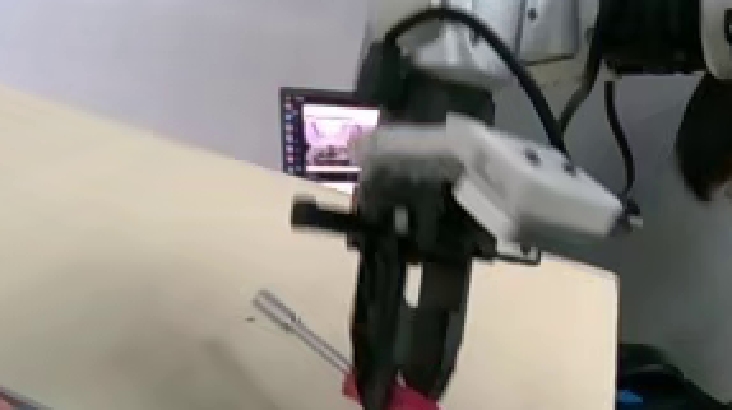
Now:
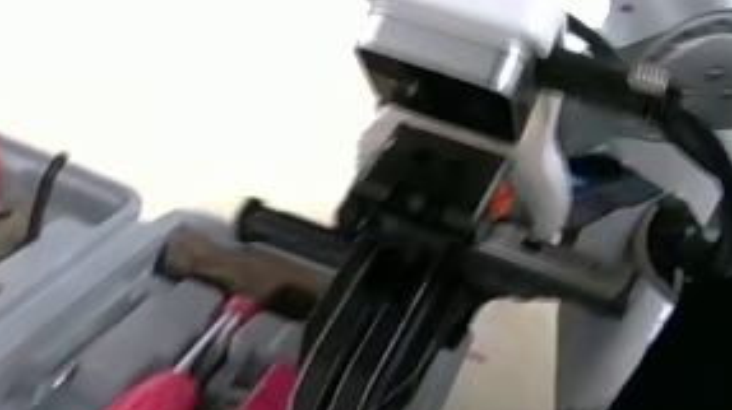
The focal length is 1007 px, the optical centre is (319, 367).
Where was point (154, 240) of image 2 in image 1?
out of view
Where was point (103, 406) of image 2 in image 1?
out of view
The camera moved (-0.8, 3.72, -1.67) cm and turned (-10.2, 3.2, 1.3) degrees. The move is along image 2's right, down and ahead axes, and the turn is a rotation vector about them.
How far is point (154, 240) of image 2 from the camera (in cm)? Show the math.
Match in image 1: out of view, so can't triangulate
Depth by eye ≈ 33.4 cm
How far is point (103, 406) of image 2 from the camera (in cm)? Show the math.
Match in image 1: out of view, so can't triangulate
Depth by eye ≈ 26.8 cm
